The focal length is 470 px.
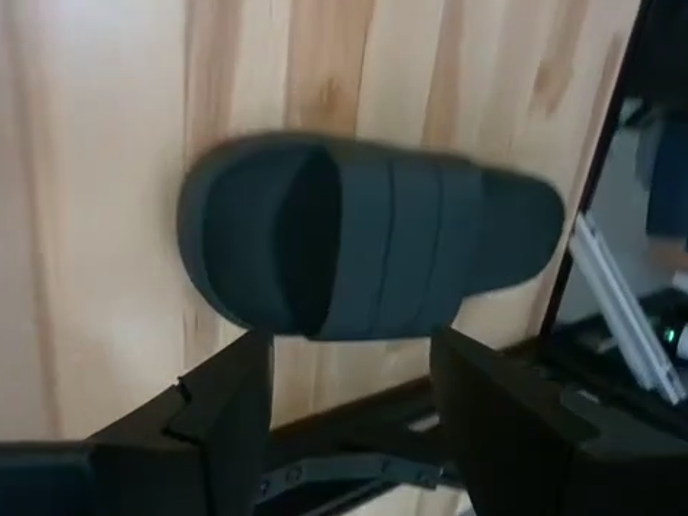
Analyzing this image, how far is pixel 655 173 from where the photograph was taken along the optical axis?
1.462 m

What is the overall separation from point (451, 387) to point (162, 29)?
0.155 metres

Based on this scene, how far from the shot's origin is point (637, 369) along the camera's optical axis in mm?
383

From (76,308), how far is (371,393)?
0.195m

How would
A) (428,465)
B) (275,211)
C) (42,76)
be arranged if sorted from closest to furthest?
(42,76)
(275,211)
(428,465)

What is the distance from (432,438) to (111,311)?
0.205 metres

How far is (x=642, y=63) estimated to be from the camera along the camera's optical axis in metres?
0.370

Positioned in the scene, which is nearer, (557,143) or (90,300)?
(90,300)

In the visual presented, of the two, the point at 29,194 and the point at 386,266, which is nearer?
the point at 29,194

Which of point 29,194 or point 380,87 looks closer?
point 29,194

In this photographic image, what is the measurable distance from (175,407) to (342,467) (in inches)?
8.81

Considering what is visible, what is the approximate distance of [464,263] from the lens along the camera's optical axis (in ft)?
0.729

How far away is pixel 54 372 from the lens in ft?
0.601

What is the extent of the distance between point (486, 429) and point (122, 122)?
158 millimetres

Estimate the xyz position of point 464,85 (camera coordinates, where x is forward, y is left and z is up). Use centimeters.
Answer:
(26.6, -6.6, 9.6)

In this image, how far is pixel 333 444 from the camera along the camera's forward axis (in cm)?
27.2

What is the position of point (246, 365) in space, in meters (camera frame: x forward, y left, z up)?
(0.080, 0.017, -0.019)

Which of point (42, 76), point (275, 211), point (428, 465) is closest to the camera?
point (42, 76)

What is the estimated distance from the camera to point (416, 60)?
239 millimetres

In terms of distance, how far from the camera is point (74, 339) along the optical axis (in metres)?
0.183

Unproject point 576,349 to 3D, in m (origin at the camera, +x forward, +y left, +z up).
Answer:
(0.422, -0.202, -0.080)

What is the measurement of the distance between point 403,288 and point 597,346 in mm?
284

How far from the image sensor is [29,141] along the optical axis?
152 millimetres
